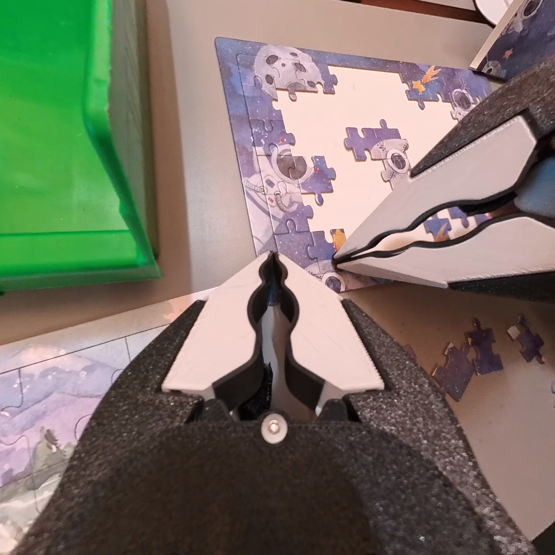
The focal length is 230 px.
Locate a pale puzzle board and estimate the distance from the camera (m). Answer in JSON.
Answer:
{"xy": [45, 405], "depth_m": 0.113}

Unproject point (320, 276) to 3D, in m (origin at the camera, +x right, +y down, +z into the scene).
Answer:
(0.030, -0.001, 0.164)

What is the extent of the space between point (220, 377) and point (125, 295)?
99 mm

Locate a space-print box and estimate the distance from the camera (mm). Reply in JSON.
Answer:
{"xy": [516, 45], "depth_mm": 246}

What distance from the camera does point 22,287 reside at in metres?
0.101

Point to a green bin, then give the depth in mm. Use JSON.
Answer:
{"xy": [60, 150], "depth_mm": 139}

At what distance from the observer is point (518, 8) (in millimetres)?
222

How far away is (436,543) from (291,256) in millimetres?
139

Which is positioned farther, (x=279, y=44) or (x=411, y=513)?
(x=279, y=44)

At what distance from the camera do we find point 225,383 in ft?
0.213

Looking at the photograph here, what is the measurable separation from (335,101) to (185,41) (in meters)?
0.128

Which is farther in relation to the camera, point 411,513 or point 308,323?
point 308,323

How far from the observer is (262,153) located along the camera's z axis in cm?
17.5

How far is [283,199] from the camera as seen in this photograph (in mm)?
172

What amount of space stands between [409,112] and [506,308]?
0.201 m

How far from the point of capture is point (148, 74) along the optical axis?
0.540 feet

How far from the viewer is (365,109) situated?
8.39 inches

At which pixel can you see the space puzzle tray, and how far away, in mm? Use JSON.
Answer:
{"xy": [228, 90], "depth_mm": 180}

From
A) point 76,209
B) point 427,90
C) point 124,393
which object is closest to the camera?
point 124,393

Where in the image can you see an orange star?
(339,239)

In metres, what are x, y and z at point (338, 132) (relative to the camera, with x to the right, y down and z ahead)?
(0.052, -0.124, 0.199)

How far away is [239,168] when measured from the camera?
0.168 metres
